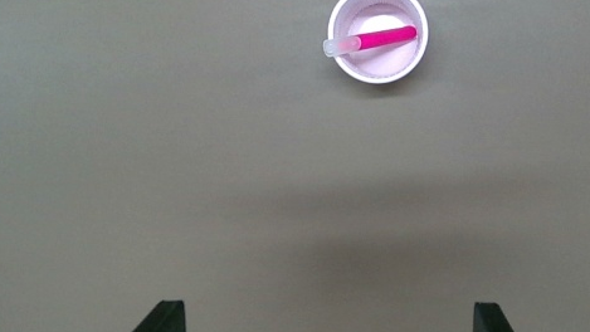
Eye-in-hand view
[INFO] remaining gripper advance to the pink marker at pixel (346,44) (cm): 28.6
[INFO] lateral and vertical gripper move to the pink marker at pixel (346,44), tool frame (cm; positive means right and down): -0.4, -11.3
